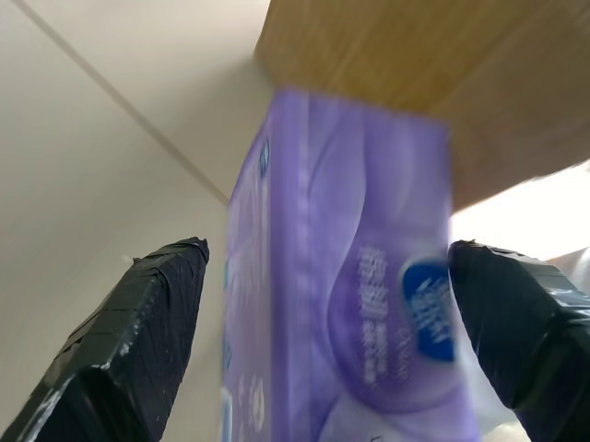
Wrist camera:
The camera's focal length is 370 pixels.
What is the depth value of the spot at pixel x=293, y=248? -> around 9.1 centimeters
